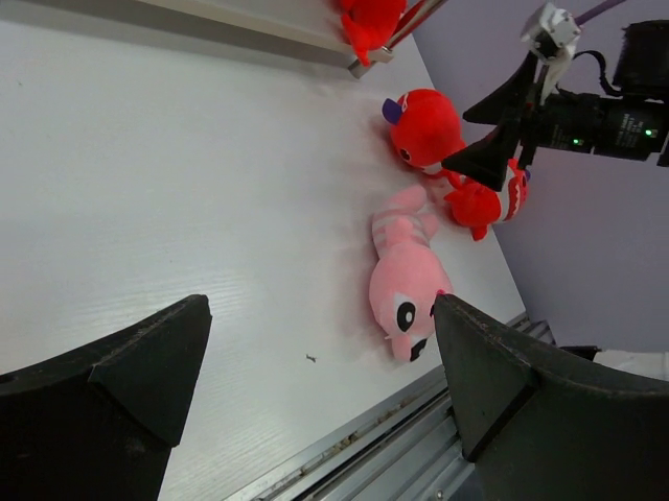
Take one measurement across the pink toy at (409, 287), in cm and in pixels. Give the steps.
True size ≈ 17.5 cm
Endpoints: (391, 198), (422, 349)
Apparent size = √((422 - 391)² + (349 - 198)²) = 154 px
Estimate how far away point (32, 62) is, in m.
0.309
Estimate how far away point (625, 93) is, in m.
0.393
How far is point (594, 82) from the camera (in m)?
0.683
